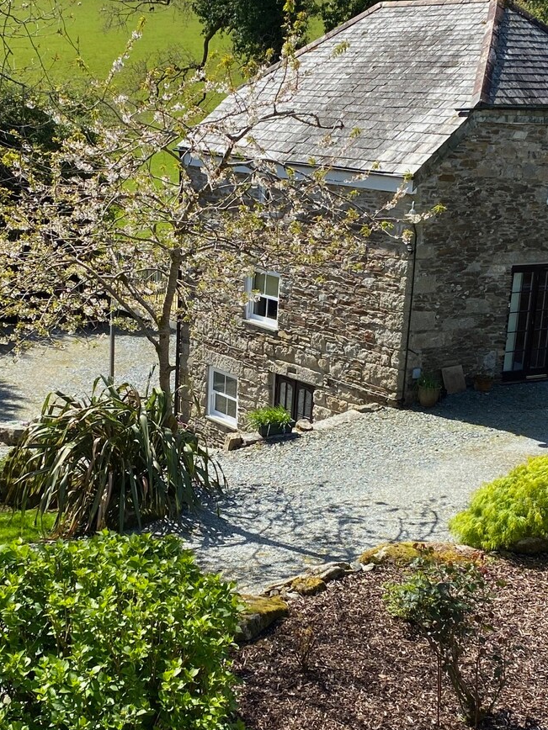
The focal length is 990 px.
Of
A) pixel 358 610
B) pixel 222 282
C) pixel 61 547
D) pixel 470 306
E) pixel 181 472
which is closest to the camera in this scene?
pixel 61 547

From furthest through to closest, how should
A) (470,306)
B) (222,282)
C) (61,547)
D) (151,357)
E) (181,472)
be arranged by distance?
1. (151,357)
2. (470,306)
3. (222,282)
4. (181,472)
5. (61,547)

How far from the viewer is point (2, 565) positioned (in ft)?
19.4

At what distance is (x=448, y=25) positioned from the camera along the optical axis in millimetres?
17745

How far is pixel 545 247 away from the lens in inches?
674

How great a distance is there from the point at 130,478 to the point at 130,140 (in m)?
4.33

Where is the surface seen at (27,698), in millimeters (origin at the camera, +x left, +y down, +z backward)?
(1292, 1750, -5085)

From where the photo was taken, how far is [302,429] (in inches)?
608

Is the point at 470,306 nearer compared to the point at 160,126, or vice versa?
the point at 160,126

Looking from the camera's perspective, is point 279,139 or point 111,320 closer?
point 111,320

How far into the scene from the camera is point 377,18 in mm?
19067

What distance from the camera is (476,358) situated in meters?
16.6

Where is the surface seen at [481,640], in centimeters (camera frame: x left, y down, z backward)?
(-146, 195, -710)

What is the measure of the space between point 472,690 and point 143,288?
7.61 meters

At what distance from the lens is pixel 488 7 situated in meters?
17.6

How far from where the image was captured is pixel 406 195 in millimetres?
15017

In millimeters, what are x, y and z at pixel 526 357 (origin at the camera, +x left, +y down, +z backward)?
(-4321, -112, -17474)

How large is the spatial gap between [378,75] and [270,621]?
40.6 ft

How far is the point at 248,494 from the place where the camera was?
39.2 feet

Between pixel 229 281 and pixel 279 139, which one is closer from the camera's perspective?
pixel 229 281

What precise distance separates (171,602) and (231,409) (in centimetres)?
1385

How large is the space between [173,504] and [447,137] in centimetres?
745

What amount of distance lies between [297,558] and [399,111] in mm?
9049
